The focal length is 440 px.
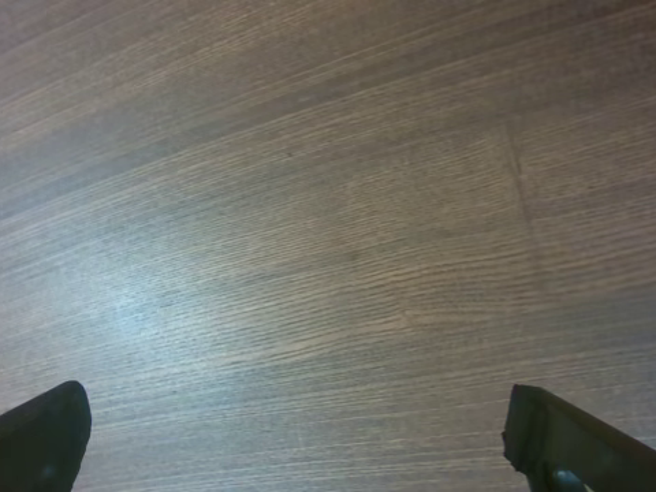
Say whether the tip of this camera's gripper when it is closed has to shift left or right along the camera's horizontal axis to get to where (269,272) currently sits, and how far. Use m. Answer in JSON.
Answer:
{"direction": "left", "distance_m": 0.031}

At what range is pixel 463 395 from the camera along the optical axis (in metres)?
0.243

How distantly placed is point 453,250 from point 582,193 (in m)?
0.072

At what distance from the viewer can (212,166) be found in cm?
29.1

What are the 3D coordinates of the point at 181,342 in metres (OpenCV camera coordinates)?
(-0.096, 0.063, 0.285)

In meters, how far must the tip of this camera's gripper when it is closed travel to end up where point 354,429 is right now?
0.176

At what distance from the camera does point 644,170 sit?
0.233 metres

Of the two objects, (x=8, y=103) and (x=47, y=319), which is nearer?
(x=47, y=319)

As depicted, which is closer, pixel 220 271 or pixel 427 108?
pixel 427 108

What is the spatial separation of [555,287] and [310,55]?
0.651 ft

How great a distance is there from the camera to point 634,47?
0.785ft

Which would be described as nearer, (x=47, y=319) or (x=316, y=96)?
(x=316, y=96)

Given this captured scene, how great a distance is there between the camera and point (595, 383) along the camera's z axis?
22.9 centimetres

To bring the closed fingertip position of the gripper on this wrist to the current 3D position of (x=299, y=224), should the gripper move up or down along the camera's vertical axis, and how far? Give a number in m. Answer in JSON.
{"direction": "up", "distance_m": 0.048}

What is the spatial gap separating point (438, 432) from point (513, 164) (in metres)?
0.152

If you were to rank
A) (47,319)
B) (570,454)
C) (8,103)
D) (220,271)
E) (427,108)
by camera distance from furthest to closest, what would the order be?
(8,103) > (47,319) > (220,271) > (427,108) > (570,454)

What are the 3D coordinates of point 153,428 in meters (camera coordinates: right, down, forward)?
(-0.115, 0.120, 0.284)

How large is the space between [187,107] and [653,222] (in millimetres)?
282

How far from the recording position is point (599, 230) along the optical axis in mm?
235

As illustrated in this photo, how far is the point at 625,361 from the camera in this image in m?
0.227

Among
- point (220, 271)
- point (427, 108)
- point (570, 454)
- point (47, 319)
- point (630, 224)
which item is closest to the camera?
point (570, 454)

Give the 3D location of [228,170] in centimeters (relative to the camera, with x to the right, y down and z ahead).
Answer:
(-6.5, -5.0, 28.8)

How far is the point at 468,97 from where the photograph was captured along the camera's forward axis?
257 mm

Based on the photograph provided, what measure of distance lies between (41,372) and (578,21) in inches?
16.17

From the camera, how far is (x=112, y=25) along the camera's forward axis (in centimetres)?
32.1

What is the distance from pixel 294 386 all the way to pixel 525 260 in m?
0.149

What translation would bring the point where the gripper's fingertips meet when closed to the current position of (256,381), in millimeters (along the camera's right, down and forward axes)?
(-39, 49, 176)
